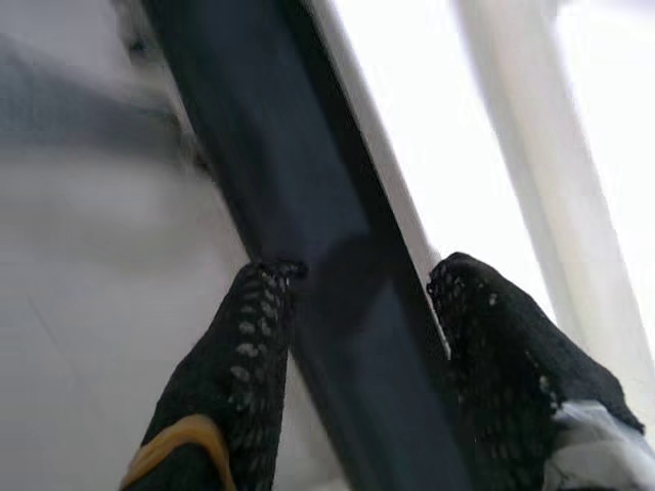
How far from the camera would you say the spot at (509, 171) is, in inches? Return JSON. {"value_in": 5.7}
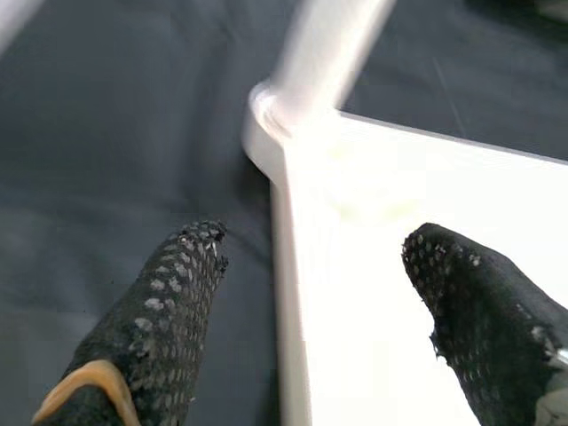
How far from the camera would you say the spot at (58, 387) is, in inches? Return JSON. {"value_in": 2.1}
